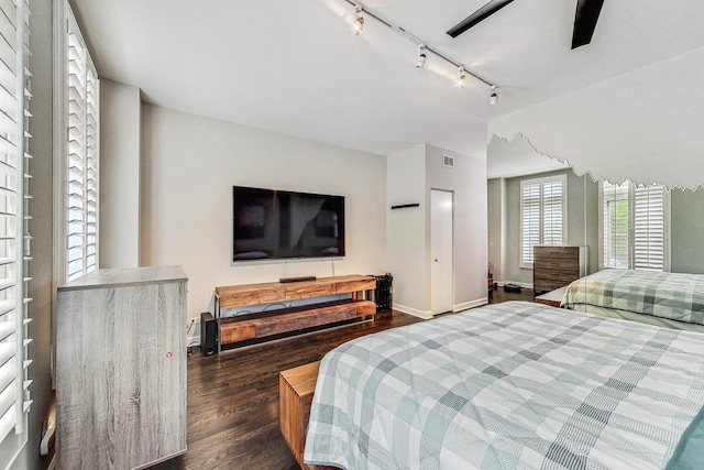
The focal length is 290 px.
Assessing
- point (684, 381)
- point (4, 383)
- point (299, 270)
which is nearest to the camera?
point (4, 383)

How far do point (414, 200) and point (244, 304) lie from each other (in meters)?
2.91

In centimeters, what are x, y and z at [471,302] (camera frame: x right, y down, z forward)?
(210, 118, 503)

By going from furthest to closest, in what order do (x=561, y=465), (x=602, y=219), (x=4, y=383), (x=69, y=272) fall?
(x=602, y=219) > (x=69, y=272) > (x=4, y=383) > (x=561, y=465)

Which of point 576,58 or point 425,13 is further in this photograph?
point 576,58

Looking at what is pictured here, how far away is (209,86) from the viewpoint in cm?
271

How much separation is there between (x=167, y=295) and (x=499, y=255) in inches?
143

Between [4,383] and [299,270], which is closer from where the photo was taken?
[4,383]

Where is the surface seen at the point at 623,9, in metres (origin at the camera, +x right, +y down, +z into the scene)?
(1.68, -1.40, 1.77)

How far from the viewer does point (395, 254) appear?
4.92m

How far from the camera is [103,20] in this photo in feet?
6.26

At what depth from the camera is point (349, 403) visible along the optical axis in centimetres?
122

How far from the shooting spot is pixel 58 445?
1200mm

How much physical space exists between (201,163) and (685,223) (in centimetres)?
443

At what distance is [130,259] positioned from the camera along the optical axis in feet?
8.70

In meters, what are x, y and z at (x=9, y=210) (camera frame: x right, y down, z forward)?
(-1.15, -0.08, 0.96)

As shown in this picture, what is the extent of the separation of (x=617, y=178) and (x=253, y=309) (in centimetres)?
401

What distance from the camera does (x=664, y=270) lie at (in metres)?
2.15

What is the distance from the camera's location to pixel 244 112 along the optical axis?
10.8ft

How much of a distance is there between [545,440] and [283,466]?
1450mm

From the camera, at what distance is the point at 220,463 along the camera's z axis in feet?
5.32

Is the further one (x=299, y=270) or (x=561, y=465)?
(x=299, y=270)

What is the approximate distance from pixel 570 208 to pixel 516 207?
0.54 metres
